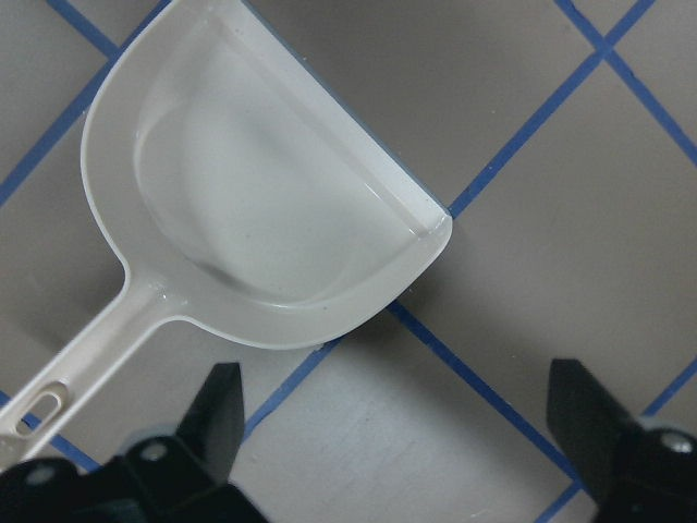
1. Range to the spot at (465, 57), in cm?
35.6 cm, roughly.
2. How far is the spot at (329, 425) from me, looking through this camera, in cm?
The spot at (329, 425) sits about 38.5 cm away.
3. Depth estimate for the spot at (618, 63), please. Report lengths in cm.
Somewhere near 36.7 cm.
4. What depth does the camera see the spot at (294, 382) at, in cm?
Estimated at 37.8 cm.
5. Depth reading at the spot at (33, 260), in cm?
I'd say 34.8 cm.
